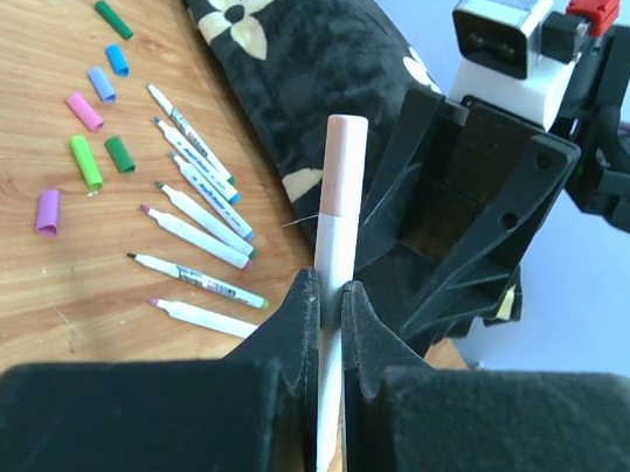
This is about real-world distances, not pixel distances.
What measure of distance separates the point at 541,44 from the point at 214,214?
315 millimetres

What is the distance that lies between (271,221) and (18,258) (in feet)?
0.90

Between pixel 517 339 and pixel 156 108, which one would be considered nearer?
pixel 156 108

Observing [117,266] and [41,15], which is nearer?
[117,266]

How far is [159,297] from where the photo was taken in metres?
0.34

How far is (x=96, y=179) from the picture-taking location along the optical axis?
341 millimetres

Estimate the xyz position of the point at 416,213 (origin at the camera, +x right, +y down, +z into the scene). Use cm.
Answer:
(6.4, -1.4, 28.3)

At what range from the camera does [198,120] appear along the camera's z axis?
50.9 cm

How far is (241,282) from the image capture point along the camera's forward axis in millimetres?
419

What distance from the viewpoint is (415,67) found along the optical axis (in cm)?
58.8

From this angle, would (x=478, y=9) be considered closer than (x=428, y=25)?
Yes

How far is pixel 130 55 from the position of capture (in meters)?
0.48

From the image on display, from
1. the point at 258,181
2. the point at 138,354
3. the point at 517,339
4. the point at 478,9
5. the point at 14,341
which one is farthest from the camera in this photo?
the point at 517,339

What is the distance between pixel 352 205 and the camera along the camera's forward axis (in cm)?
13.6

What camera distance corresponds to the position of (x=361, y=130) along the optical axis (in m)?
0.13

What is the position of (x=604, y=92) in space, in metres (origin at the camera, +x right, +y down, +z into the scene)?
(0.183, -0.091, 0.277)

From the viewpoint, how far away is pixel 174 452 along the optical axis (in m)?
0.03

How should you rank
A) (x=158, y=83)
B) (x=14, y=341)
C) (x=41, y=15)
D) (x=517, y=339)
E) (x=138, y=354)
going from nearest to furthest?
(x=14, y=341) → (x=138, y=354) → (x=41, y=15) → (x=158, y=83) → (x=517, y=339)

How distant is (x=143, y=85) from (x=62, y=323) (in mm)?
280

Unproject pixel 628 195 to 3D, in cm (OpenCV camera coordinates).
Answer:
(20.1, -2.6, 28.2)

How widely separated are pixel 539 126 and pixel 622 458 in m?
0.24

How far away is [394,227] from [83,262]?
8.06 inches

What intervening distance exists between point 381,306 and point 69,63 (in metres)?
0.36
